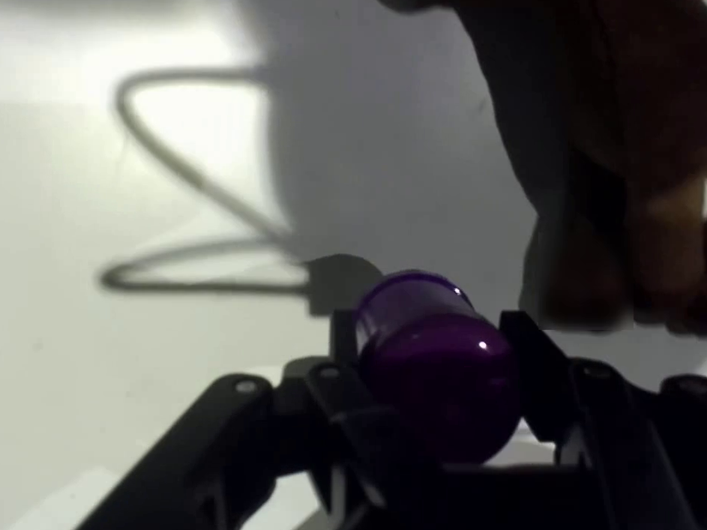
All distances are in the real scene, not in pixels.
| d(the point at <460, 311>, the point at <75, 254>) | 0.164 m |
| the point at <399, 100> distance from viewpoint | 0.219 m |
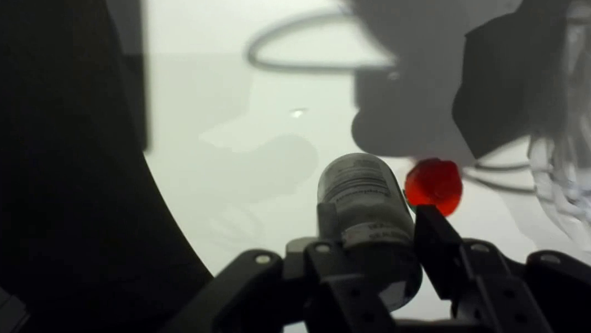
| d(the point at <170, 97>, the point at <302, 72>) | 0.116 m |
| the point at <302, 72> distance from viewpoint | 0.316 m |
